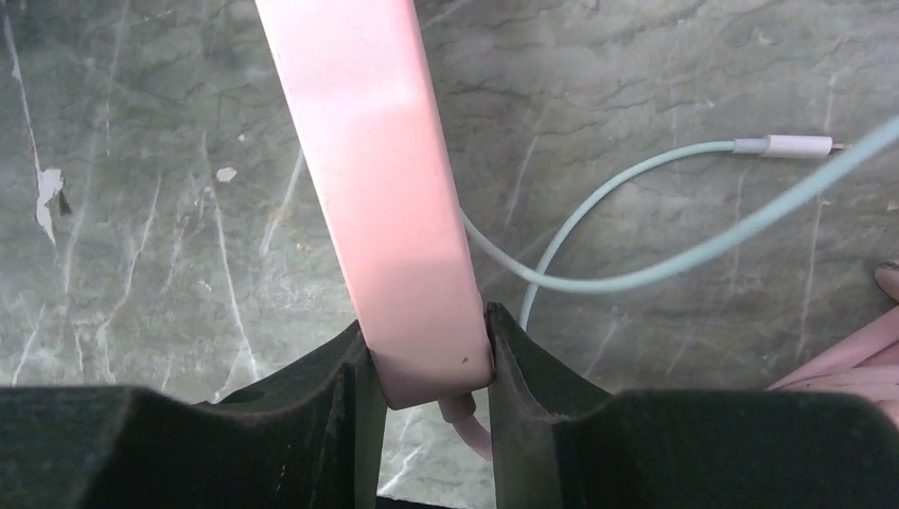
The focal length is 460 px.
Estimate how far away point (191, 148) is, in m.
0.17
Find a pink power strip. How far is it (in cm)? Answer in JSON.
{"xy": [348, 50], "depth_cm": 8.7}
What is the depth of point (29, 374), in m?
0.21
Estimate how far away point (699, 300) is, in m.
0.15
